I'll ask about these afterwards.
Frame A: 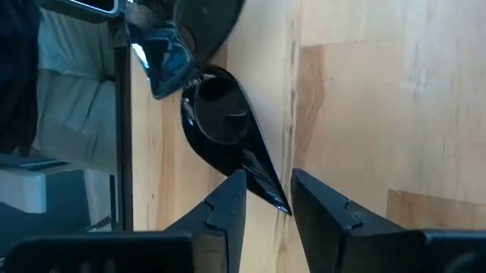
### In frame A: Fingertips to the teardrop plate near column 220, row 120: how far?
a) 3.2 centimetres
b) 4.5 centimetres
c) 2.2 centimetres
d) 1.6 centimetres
b

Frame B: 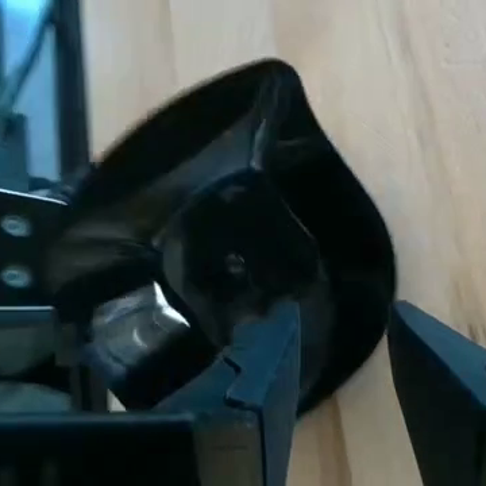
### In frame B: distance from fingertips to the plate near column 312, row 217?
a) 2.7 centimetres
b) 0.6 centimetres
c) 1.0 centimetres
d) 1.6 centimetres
a

